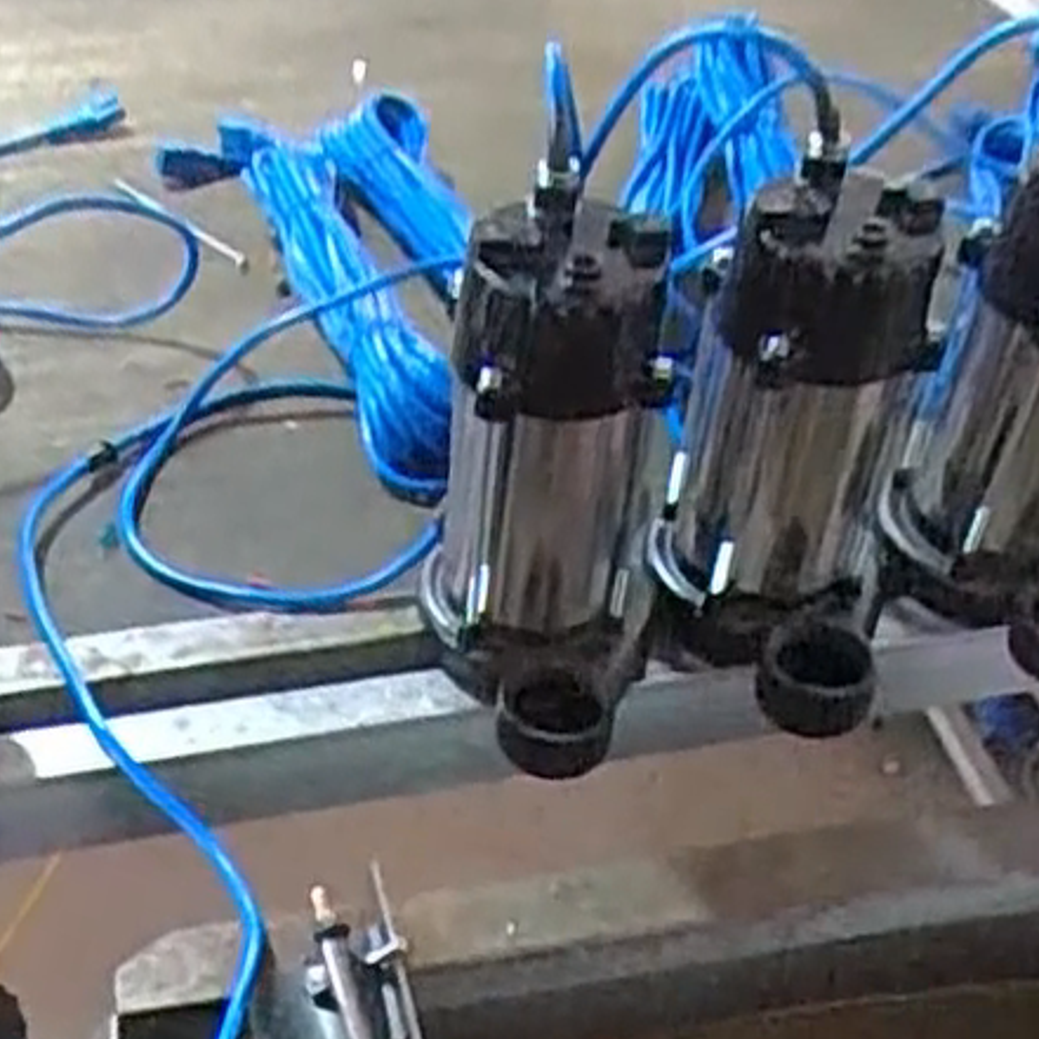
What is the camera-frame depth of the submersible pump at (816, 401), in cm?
73.8
